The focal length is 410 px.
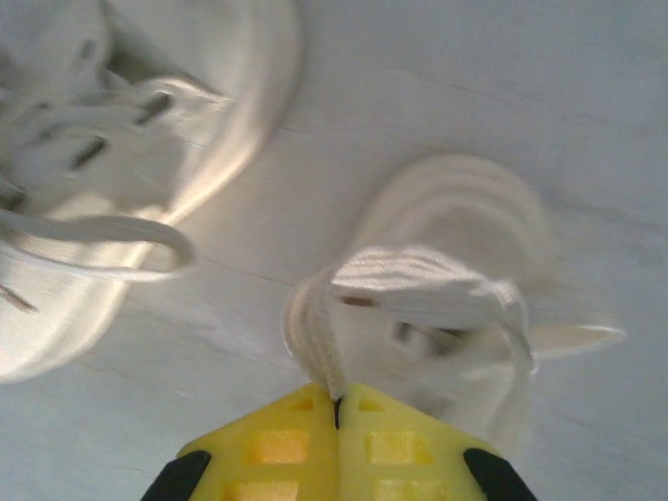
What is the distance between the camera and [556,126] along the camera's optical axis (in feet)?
0.635

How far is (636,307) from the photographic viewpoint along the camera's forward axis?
20.8 cm

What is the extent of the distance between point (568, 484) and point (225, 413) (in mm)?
205

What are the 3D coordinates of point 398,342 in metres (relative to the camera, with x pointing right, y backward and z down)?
(0.030, -0.175, 0.039)

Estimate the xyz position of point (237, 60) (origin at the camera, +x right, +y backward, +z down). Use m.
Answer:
(-0.035, -0.155, -0.073)

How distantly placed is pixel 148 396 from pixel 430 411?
0.177 metres

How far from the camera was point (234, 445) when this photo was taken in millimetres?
66

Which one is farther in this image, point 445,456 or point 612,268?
point 612,268

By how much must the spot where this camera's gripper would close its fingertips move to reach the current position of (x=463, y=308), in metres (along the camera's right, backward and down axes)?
(0.052, -0.069, -0.013)

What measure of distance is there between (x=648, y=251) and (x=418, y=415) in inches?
7.58

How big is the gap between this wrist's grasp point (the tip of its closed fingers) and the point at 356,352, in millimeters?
89

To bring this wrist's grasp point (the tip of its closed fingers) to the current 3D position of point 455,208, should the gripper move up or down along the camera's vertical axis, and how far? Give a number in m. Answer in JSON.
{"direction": "up", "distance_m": 0.052}

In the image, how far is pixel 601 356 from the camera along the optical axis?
0.707 feet

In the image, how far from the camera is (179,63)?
0.518 ft

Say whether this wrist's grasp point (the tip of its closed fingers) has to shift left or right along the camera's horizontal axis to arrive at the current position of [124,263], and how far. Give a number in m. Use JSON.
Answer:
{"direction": "left", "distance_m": 0.087}

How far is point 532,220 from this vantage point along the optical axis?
16.2 centimetres

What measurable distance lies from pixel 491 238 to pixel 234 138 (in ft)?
0.373

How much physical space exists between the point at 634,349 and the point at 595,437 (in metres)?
0.056

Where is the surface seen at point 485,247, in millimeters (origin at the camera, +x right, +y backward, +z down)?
(61, -159, -2)

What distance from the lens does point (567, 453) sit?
0.230 metres

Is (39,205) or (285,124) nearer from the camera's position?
(39,205)

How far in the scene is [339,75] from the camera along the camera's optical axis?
0.200 m

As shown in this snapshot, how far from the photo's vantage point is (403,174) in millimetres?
207

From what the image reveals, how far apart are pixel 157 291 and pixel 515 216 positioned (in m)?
0.193

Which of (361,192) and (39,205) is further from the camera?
(361,192)

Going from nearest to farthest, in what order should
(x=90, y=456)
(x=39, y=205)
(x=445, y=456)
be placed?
(x=445, y=456), (x=39, y=205), (x=90, y=456)

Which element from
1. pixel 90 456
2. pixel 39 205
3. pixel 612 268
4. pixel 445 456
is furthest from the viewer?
pixel 90 456
